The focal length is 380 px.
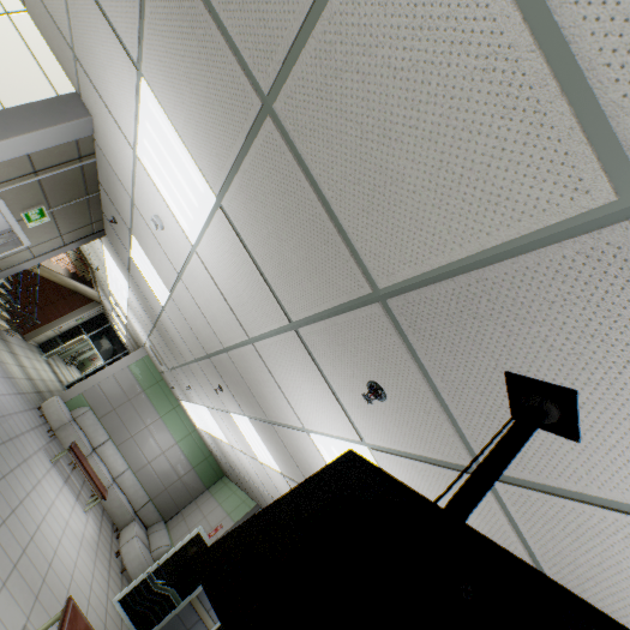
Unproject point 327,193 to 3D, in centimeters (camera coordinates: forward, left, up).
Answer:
(172, -5, 54)

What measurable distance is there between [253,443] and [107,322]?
1619 cm

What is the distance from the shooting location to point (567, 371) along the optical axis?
1291 mm

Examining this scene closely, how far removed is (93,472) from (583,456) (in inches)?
431

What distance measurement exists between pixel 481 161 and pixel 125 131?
3.25m

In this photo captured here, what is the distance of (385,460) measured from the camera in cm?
266

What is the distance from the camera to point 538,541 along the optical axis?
6.11 feet

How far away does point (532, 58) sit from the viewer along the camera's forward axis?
0.93 meters

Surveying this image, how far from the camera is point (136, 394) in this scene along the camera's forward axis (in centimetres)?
1191

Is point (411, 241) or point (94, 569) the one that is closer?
point (411, 241)

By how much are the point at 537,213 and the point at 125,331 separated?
16.0 meters

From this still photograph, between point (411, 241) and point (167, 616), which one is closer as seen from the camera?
point (411, 241)

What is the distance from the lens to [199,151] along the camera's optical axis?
2420 mm

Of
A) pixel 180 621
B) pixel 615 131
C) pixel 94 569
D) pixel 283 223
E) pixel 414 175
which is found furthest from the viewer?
pixel 180 621

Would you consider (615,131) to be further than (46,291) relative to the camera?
No

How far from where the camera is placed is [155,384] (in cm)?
1222

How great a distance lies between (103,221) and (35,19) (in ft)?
10.1

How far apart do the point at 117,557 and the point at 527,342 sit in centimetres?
1126

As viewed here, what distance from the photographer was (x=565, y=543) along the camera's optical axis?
172 centimetres

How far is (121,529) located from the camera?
34.2ft

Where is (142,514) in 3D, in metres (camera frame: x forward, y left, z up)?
(11.23, 5.18, -5.93)

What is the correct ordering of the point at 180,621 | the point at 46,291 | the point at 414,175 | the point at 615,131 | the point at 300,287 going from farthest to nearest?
the point at 46,291 → the point at 180,621 → the point at 300,287 → the point at 414,175 → the point at 615,131

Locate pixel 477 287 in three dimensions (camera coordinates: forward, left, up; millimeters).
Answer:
(1381, -563, 98)
